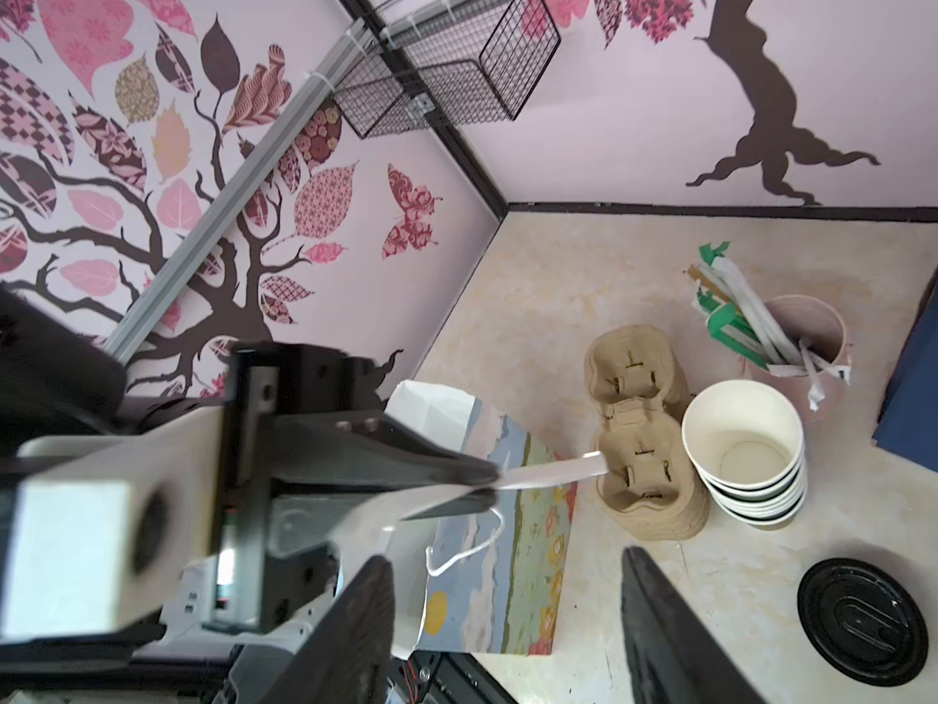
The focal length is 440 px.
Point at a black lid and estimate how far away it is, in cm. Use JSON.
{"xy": [860, 615], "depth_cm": 39.9}
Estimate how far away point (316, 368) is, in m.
0.195
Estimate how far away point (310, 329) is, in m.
0.816
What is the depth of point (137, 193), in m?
0.606
